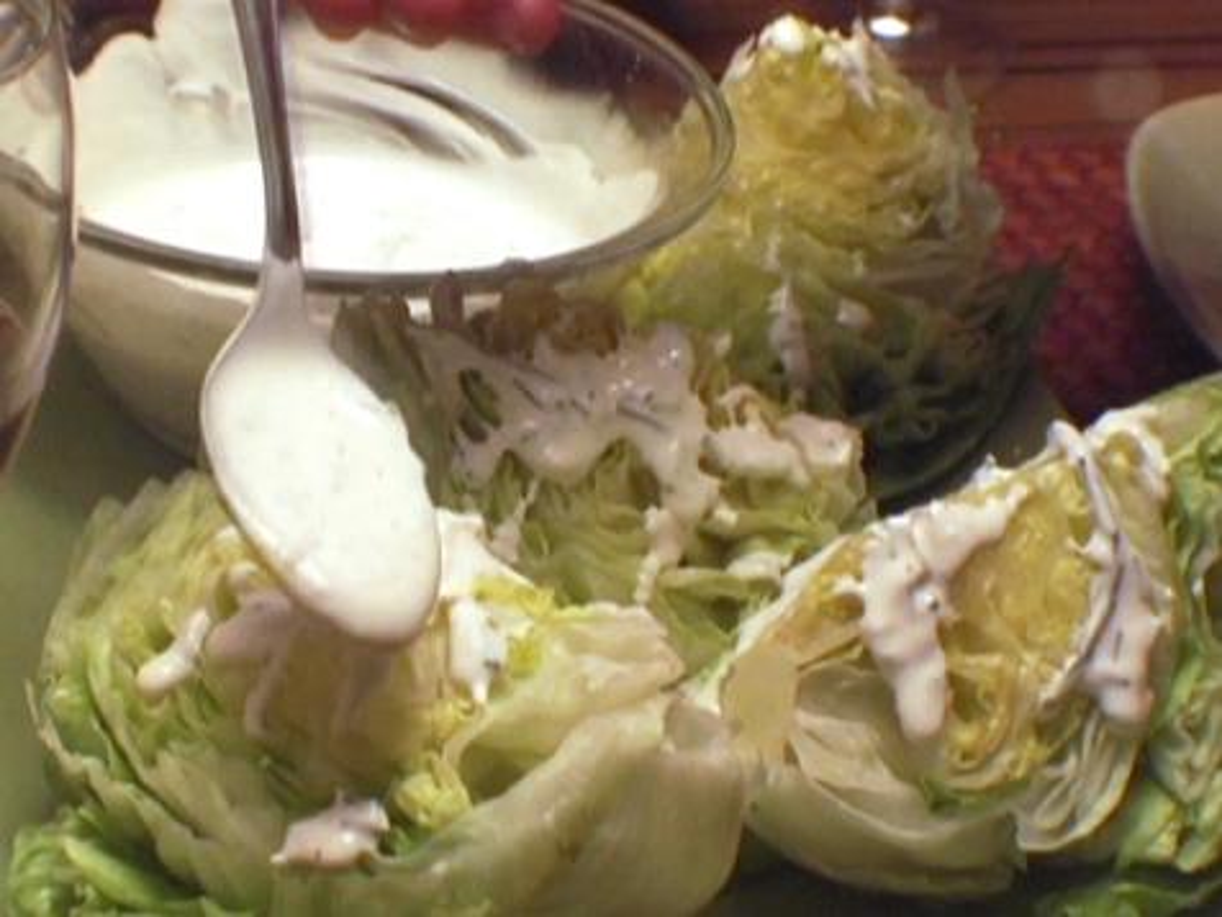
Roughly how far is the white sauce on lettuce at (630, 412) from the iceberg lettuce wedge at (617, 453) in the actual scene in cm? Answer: Straight line: 0.9 cm.
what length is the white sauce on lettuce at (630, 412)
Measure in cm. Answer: Best guess, 8.9 cm.
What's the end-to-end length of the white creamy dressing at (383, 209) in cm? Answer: 13.8 cm.
